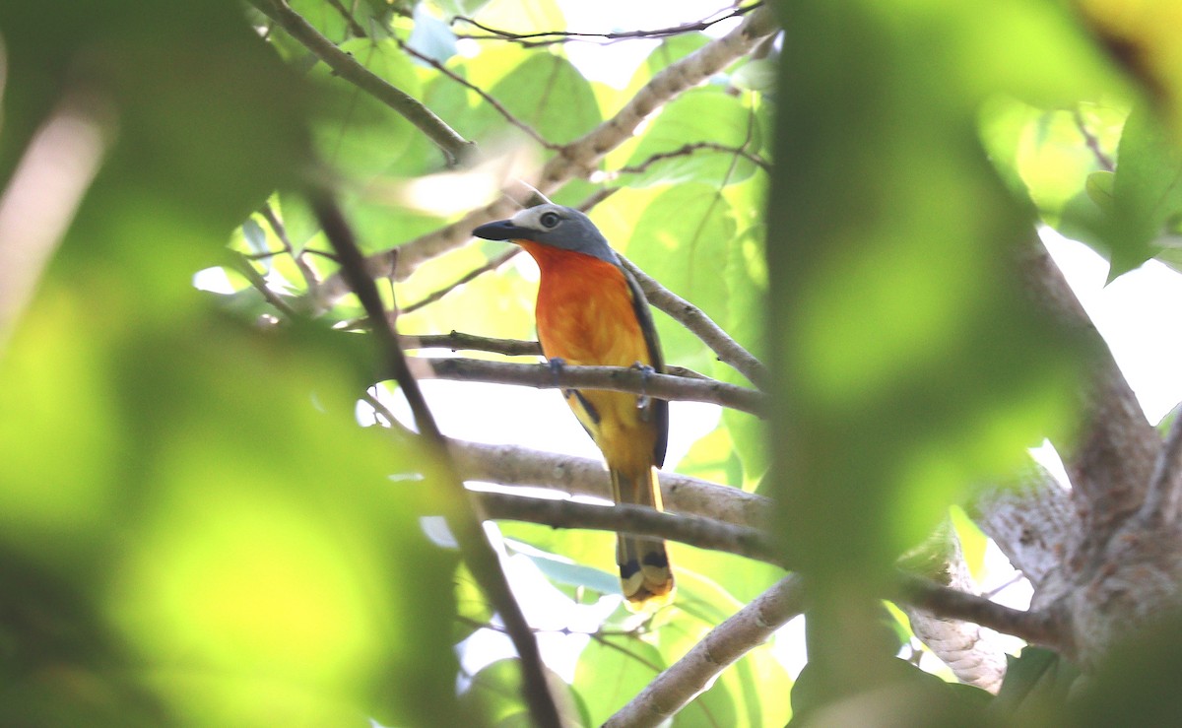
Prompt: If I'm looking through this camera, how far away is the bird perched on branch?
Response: approx. 63.7 cm

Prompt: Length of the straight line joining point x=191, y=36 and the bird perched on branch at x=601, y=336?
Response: approx. 40.4 cm

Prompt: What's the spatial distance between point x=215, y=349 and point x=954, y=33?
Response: approx. 13.0 cm

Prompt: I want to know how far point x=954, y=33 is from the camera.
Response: approx. 24.2 cm

